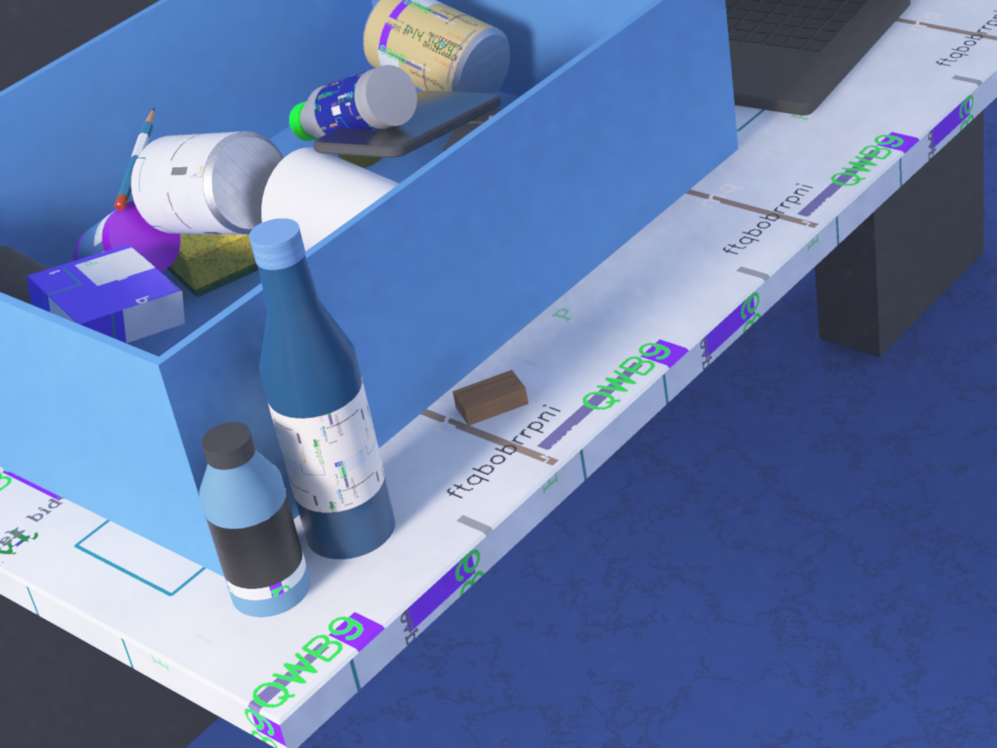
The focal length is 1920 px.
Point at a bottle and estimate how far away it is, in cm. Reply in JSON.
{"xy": [356, 104], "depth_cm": 138.4}
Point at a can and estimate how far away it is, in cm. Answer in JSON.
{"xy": [204, 182], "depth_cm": 135.8}
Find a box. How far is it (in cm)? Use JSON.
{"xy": [110, 294], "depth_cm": 135.8}
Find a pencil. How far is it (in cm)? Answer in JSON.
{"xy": [138, 150], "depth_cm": 147.4}
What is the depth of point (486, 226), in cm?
135.1
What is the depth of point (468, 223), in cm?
133.4
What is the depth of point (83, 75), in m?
1.537
